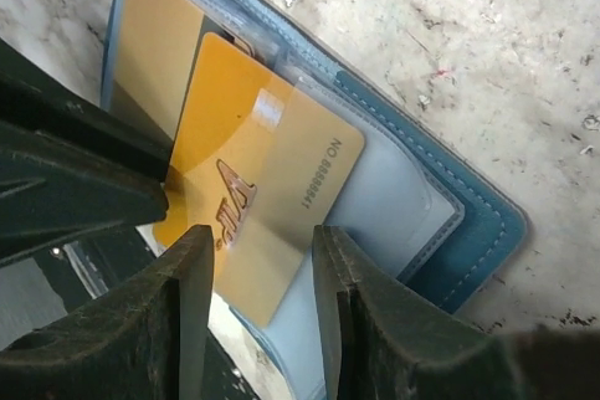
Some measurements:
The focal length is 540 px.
If a box is put right beside the tan-gold credit card seen at (266, 152) on its right-hand side in the picture, is it horizontally closer to the wallet seen at (439, 227) than the tan-gold credit card seen at (266, 152) is?
yes
If I tell someone standing where the camera is to look right of the wallet seen at (439, 227) to find the tan-gold credit card seen at (266, 152), is that correct advice?
no
If y increases upward from the bottom of the image, is the y of the wallet seen at (439, 227) minus the y of the tan-gold credit card seen at (266, 152) positive or negative?
negative
